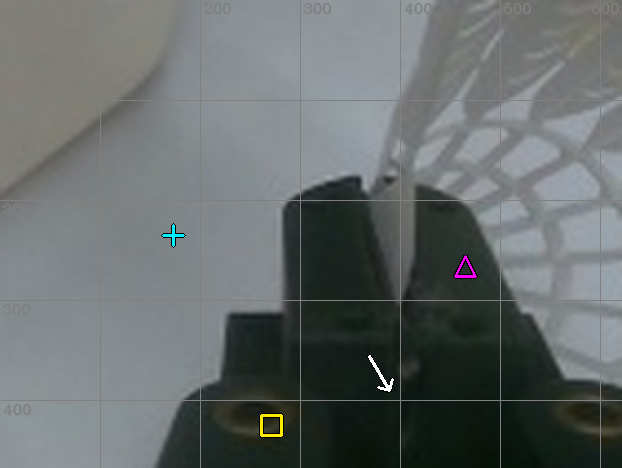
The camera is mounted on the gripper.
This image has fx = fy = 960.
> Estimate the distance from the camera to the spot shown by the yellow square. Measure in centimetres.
approx. 7.3 centimeters
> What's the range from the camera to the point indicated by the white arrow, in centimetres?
approx. 8.1 centimeters
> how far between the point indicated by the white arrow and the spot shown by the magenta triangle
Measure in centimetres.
approx. 1.8 centimeters
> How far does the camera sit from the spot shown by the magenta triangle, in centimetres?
approx. 9.3 centimeters
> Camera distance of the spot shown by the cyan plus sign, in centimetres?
approx. 28.7 centimeters
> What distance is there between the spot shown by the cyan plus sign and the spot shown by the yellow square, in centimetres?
approx. 21.8 centimeters
